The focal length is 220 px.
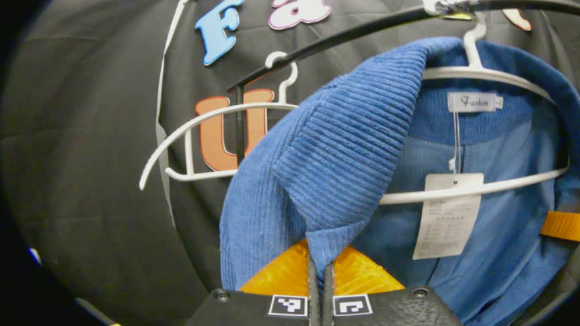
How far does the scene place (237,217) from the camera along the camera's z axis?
0.136 metres

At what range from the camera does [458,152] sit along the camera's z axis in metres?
0.118

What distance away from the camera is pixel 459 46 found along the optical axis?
0.092 metres

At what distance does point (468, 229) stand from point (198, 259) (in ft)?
3.164

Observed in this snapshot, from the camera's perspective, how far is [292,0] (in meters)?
0.541

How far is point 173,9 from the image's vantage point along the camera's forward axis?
2.030 feet

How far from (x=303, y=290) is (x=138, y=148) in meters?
0.780

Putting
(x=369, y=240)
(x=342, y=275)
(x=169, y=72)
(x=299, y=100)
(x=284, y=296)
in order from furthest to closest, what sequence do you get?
(x=169, y=72) → (x=299, y=100) → (x=369, y=240) → (x=342, y=275) → (x=284, y=296)

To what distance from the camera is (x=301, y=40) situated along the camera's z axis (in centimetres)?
54.6

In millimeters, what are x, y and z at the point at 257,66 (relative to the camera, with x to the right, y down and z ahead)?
(-111, -336, 606)

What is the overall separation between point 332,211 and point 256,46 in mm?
684

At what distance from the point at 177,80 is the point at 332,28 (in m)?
0.600

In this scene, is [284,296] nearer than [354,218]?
Yes

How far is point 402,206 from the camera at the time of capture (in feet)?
0.458

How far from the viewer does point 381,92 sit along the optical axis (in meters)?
0.090

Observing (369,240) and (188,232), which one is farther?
(188,232)

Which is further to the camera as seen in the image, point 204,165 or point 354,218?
point 204,165

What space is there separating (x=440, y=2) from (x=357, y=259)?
0.215 m

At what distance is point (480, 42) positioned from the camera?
87 mm

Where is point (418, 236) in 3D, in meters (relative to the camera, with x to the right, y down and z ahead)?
(0.098, 0.069, 0.139)

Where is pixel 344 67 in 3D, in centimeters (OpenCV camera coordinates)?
(14.1, -29.2, 51.3)

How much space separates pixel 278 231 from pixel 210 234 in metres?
0.755

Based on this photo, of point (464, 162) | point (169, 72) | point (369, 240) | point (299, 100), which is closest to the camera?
point (464, 162)
